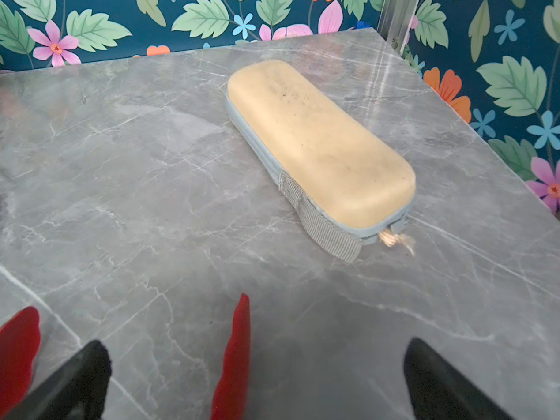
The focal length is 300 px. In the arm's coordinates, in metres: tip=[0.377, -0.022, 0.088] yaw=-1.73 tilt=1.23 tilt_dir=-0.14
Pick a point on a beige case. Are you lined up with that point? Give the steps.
Beige case: pixel (322, 144)
Going straight down, the gripper lands at: (257, 402)
Offset right in the image ≈ 0.047 m
Offset up in the image ≈ 0.127 m
Image right, in the arm's axes = (cos(yaw), sin(yaw)) = (cos(-1.73), sin(-1.73)) = (-0.159, -0.987)
Image up, in the arm's axes = (-sin(yaw), cos(yaw)) = (0.987, -0.159)
Move = offset right × image right + offset up × image up = 0.047 × (-0.159, -0.987) + 0.127 × (0.987, -0.159) = (0.118, -0.067) m
Target = tip + move = (0.377, -0.022) + (0.118, -0.067) = (0.495, -0.089) m
Distance to move = √(0.118² + (-0.067)²) = 0.136 m
Lined up (within 0.02 m)? 0.136 ≥ 0.02, so no
